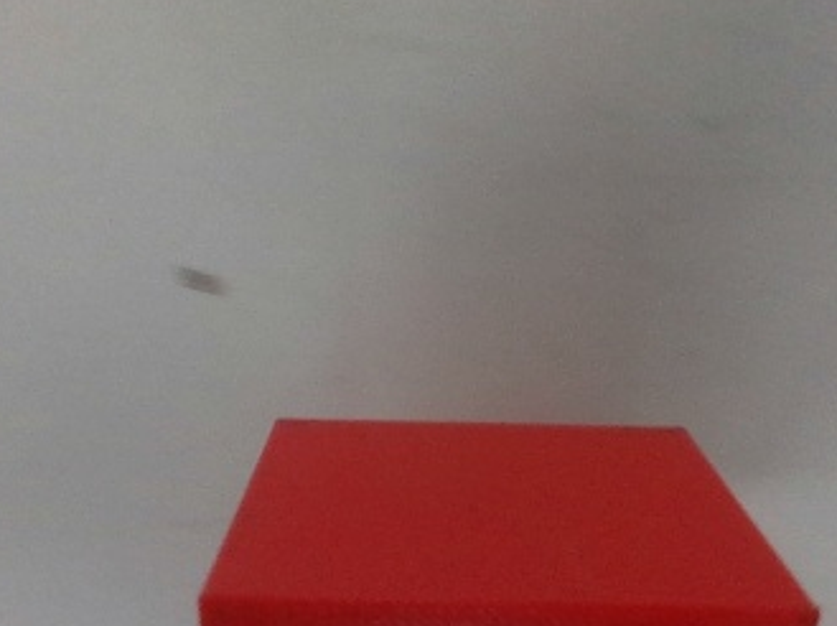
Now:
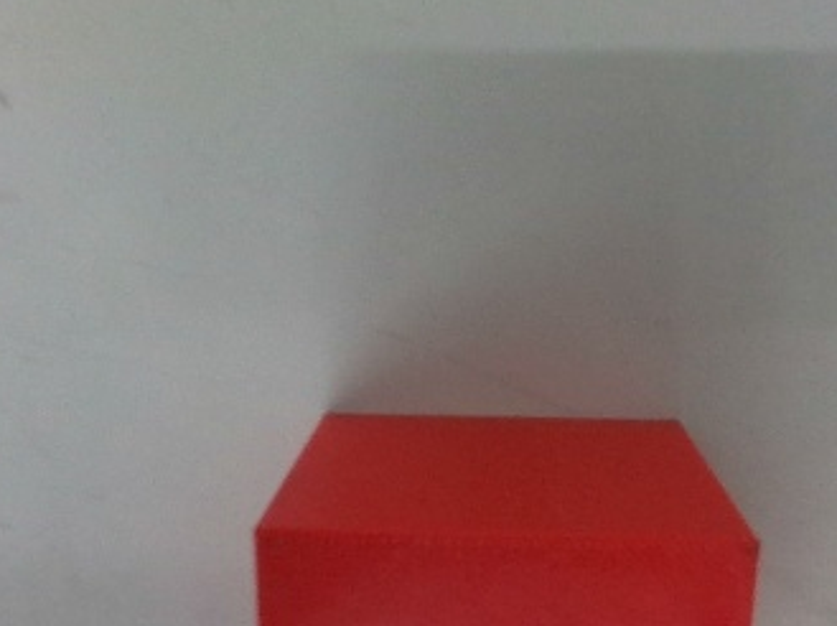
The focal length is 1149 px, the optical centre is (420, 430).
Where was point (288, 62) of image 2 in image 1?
out of view
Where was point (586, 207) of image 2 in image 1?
out of view
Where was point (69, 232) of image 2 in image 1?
out of view
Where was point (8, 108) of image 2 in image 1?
out of view
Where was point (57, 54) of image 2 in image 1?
out of view
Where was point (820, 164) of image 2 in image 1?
out of view
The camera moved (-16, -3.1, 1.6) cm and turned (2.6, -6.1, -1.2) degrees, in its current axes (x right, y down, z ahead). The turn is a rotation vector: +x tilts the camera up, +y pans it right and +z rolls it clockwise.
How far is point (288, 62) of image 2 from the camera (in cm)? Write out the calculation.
Same point in image 1: out of view, so can't triangulate
Estimated depth ≈ 15.1 cm
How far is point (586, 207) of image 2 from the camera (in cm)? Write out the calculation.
Same point in image 1: out of view, so can't triangulate
Estimated depth ≈ 15.6 cm
